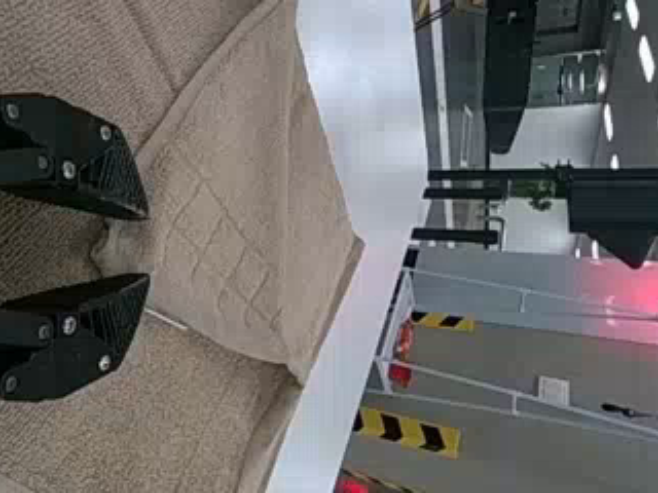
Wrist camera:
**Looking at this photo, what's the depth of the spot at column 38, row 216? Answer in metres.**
0.16

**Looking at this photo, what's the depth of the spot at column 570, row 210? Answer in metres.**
1.97

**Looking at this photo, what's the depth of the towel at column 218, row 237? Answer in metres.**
0.26

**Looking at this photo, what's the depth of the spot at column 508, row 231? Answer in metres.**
9.79

